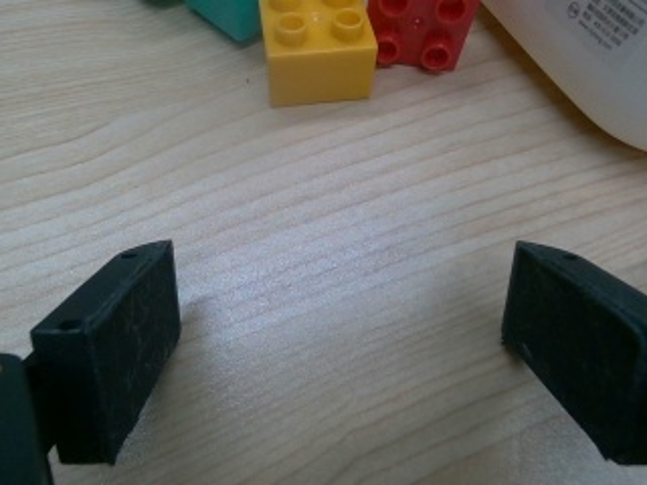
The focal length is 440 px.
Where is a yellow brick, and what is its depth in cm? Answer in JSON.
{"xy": [318, 33], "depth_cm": 12.5}
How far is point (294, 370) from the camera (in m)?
0.098
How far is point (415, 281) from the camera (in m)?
0.109
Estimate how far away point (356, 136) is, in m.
0.132
